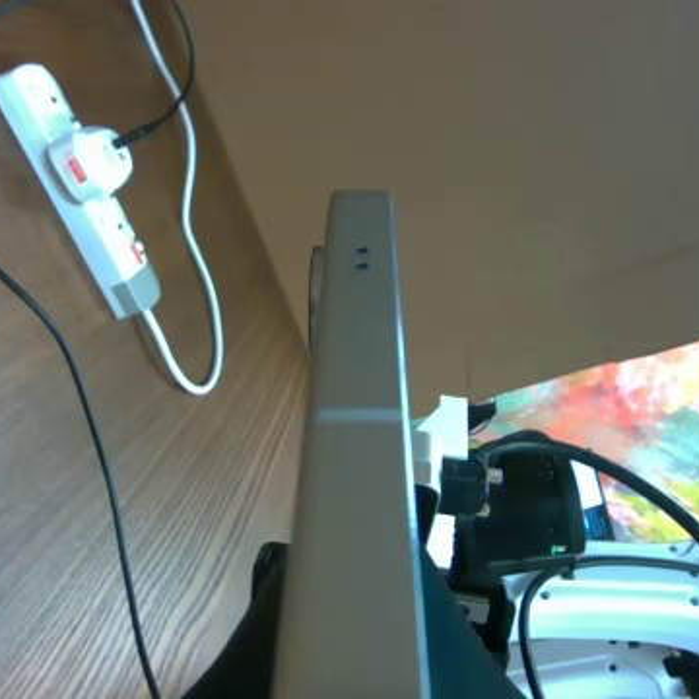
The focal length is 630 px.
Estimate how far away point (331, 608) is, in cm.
6.3
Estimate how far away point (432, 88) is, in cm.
81.0
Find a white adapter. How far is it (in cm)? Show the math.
Location: (82, 166)
Endpoints: (54, 203), (129, 161)
Span in pixels = √((129 - 54)² + (203 - 161)²) = 86 px
Actual span ≈ 6.6 cm
Distance = focal length · actual span / span in pixels = 630 · 6.6 / 86 = 48.3 cm
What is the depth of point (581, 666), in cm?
42.3
